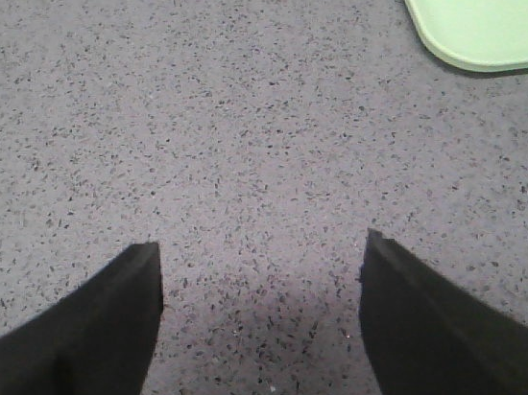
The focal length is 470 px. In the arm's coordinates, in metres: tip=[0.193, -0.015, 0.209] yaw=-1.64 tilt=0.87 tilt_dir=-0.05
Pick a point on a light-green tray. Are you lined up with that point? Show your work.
Light-green tray: pixel (486, 10)
Where the gripper would land, going straight down: (251, 354)
Error right in the picture: about 0.142 m
Error up in the picture: about 0.206 m
Picture right, in the arm's axes = (cos(yaw), sin(yaw)) = (cos(-1.64), sin(-1.64)) = (-0.069, -0.998)
Picture up, in the arm's axes = (-sin(yaw), cos(yaw)) = (0.998, -0.069)
Move = error right * picture right + error up * picture up = 0.142 * (-0.069, -0.998) + 0.206 * (0.998, -0.069) = (0.196, -0.156) m
Goal = tip + move = (0.193, -0.015) + (0.196, -0.156) = (0.389, -0.171) m
Distance to move = sqrt(0.196^2 + (-0.156)^2) = 0.251 m
Lined up (within 0.02 m)? 0.251 >= 0.02, so no
